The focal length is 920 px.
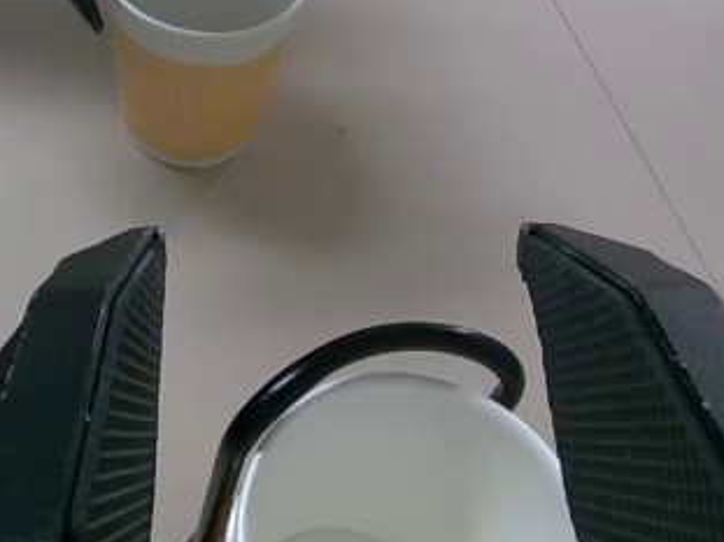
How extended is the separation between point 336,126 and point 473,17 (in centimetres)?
10.3

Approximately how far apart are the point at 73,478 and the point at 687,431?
0.144ft

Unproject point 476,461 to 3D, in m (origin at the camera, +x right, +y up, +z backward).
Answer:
(0.025, -0.043, -0.218)

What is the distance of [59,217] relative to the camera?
32.6 cm

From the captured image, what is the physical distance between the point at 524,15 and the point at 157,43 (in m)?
0.216

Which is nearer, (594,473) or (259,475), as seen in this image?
(594,473)

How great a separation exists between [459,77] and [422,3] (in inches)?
1.84

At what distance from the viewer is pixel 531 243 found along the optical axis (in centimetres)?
10.6

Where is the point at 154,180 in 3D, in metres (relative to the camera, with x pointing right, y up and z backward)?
(-0.079, 0.034, -0.344)

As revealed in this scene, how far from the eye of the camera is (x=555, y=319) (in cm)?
9.9

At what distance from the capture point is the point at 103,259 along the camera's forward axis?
0.285 feet

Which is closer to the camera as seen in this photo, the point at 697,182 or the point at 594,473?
the point at 594,473

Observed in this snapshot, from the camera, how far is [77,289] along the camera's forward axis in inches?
3.12

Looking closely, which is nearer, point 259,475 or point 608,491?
point 608,491

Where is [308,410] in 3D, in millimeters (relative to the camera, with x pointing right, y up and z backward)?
(-11, -29, -195)

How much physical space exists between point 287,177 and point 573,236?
0.265 metres

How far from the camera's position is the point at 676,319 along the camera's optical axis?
0.079 metres

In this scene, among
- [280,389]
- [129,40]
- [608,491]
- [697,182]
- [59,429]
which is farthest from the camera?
[697,182]

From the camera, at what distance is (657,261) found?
9.1cm

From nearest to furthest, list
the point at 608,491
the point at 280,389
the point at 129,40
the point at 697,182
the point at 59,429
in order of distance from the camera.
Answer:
the point at 59,429
the point at 608,491
the point at 280,389
the point at 129,40
the point at 697,182

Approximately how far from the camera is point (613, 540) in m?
0.086

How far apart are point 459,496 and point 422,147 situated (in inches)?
7.25

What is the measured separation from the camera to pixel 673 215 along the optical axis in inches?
15.69
